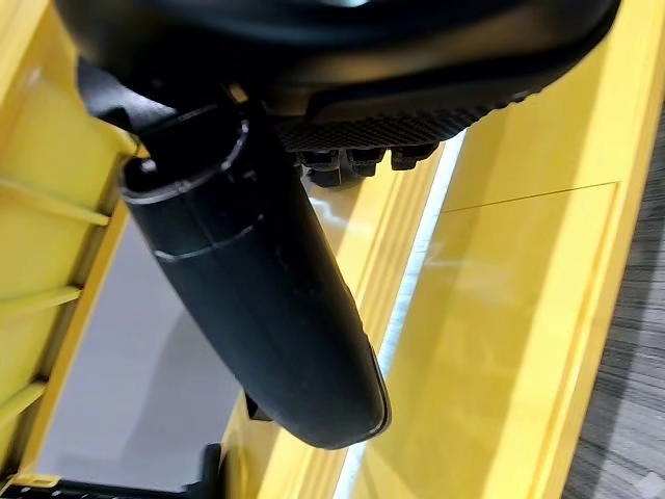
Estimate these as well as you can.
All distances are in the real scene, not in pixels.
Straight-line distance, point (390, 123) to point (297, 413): 7.6 centimetres.
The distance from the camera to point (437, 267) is 84.4 centimetres.
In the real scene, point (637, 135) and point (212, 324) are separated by 74.8 centimetres, point to point.
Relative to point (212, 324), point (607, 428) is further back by 50.3 centimetres.
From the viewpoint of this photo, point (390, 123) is 6.3 centimetres away.
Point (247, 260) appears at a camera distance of 6.3 centimetres.
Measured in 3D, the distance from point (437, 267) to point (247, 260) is 83.9 centimetres.
